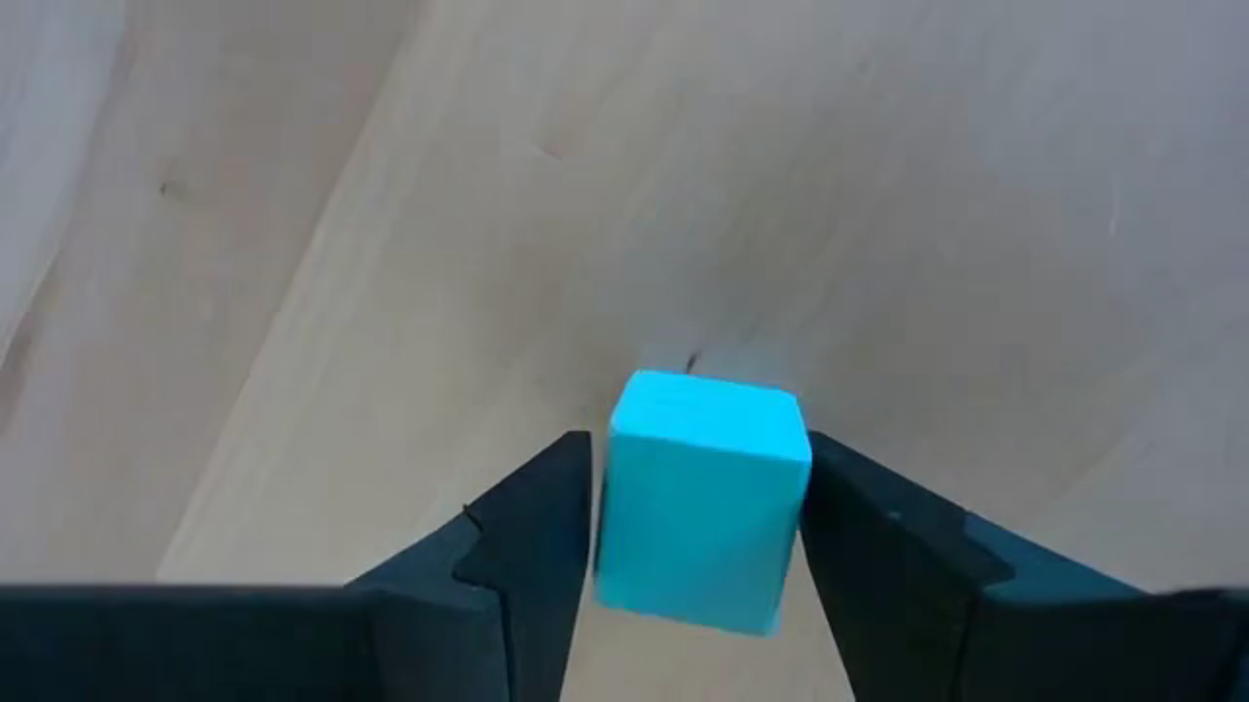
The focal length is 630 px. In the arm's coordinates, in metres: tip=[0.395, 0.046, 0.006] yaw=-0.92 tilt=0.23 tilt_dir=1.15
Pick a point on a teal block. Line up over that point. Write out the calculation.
Teal block: pixel (697, 496)
Where the gripper would land: (688, 468)
Offset right in the image: about 0.002 m
Offset up in the image: about 0.001 m
Image right, in the arm's axes = (cos(yaw), sin(yaw)) = (cos(-0.92), sin(-0.92)) = (0.606, -0.796)
Image up, in the arm's axes = (-sin(yaw), cos(yaw)) = (0.796, 0.606)
Move = offset right * image right + offset up * image up = 0.002 * (0.606, -0.796) + 0.001 * (0.796, 0.606) = (0.002, -0.001) m
New position = tip + move = (0.395, 0.046) + (0.002, -0.001) = (0.397, 0.045) m
Length of the move = sqrt(0.002^2 + (-0.001)^2) = 0.002 m
Lined up to begin with (within 0.02 m)? 0.002 < 0.02, so yes
